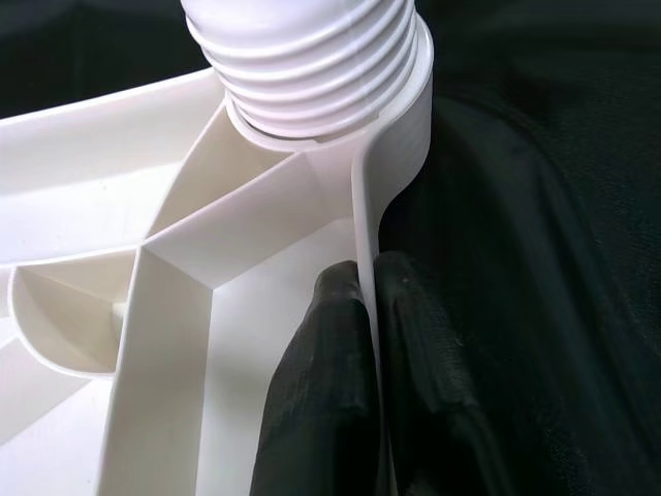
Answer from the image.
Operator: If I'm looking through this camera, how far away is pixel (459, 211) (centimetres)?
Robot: roughly 12.7cm
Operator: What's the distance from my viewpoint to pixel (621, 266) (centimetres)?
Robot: roughly 10.5cm
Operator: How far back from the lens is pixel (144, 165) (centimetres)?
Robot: roughly 18.9cm
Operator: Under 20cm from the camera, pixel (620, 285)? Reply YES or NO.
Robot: YES
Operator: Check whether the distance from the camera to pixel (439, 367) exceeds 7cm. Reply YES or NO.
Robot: NO
